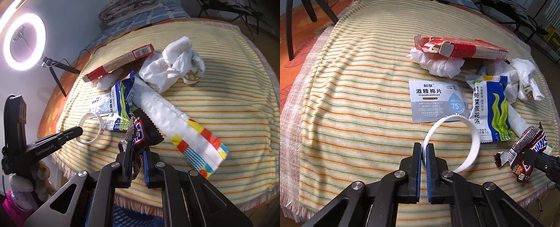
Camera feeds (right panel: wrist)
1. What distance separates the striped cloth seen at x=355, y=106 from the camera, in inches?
5.7 inches
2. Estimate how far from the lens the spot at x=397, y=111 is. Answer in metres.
0.153 metres
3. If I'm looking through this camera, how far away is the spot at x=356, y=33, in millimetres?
193 millimetres
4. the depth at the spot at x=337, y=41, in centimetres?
17.9 centimetres
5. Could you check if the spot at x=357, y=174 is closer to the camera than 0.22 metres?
yep
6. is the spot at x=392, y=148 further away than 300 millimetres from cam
nope
